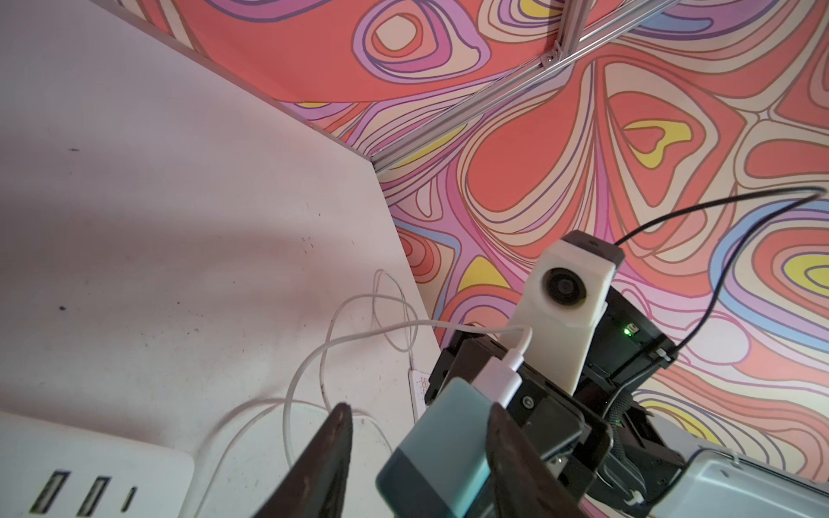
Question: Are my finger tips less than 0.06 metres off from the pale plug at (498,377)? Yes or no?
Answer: Yes

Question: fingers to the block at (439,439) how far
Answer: 11 millimetres

